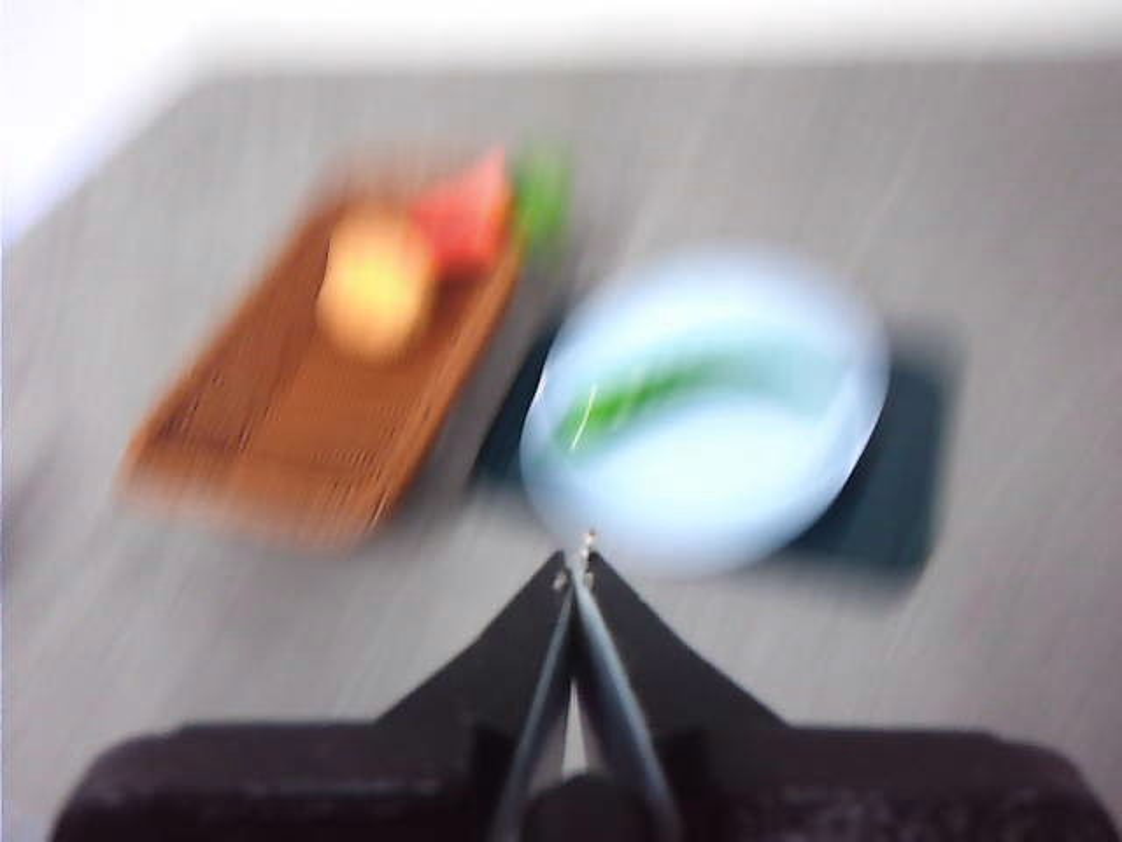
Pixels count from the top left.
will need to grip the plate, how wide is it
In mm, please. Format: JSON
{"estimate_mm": 189}

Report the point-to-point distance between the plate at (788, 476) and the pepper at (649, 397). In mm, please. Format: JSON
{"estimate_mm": 98}

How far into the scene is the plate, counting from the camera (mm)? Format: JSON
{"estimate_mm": 433}

